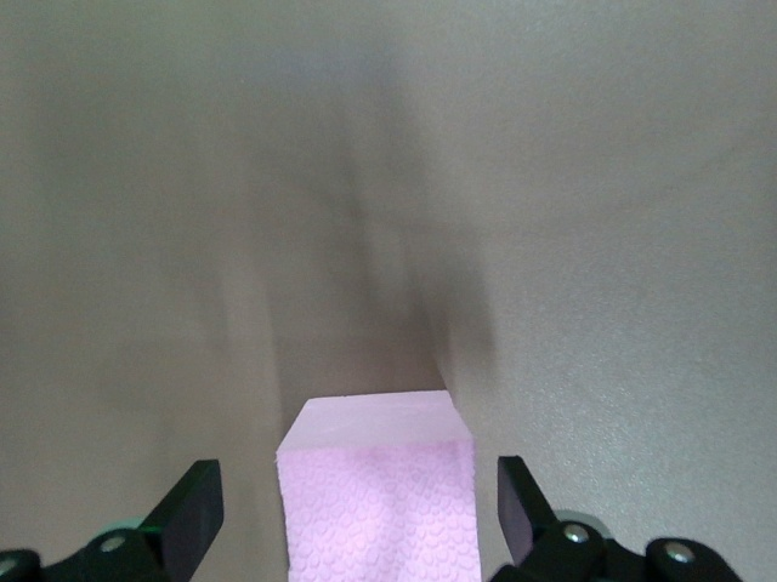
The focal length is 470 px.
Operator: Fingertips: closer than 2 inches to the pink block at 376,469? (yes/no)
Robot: Yes.
